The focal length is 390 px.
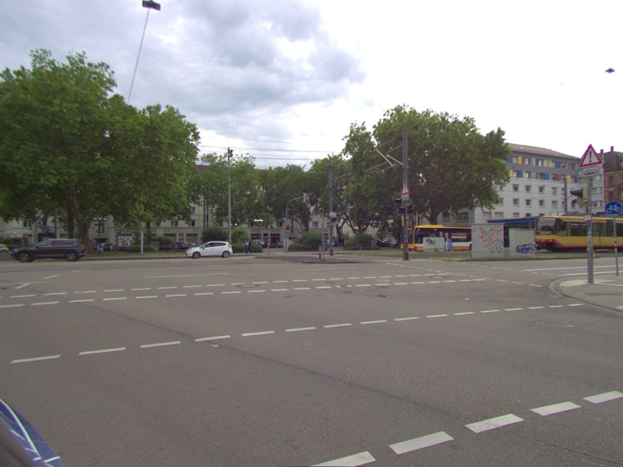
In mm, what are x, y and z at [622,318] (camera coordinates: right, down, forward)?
(6296, 1682, 7599)

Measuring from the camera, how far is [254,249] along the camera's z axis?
149ft

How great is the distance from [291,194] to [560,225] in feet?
159

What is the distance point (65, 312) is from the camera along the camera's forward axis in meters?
8.32

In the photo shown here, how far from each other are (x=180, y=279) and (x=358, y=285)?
265 inches

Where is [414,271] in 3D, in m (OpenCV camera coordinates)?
(4.76, 1.69, 17.69)

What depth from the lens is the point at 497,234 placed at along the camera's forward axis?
23142 mm

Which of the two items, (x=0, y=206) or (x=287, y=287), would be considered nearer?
(x=287, y=287)

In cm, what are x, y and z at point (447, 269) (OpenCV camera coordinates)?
(668, 170, 1879)

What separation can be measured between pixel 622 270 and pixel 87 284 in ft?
77.6

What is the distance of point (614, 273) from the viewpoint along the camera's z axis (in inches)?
662

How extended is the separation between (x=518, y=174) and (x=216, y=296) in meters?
81.5

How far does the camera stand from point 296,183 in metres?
76.4

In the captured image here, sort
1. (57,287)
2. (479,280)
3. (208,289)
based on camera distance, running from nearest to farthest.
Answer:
(208,289) → (57,287) → (479,280)

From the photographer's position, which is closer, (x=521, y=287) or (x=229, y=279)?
(x=521, y=287)

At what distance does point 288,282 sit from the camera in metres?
13.6

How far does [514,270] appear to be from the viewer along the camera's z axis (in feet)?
60.2

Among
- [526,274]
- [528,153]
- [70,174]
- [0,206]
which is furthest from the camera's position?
[528,153]

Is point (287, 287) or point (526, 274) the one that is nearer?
point (287, 287)

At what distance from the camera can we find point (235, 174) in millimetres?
73485

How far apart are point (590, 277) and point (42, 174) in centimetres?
3957

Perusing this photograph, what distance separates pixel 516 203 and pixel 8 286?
82910mm

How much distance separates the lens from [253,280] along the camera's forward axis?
14570mm
